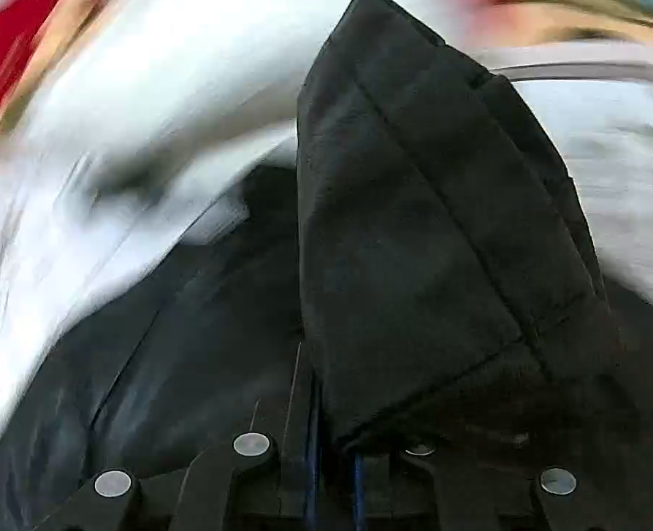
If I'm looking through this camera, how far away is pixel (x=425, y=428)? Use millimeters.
85 mm
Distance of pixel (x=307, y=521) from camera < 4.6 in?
yep
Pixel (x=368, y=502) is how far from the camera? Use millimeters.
70 mm
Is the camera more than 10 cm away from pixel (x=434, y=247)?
nope
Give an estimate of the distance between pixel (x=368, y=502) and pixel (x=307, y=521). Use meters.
0.011 m
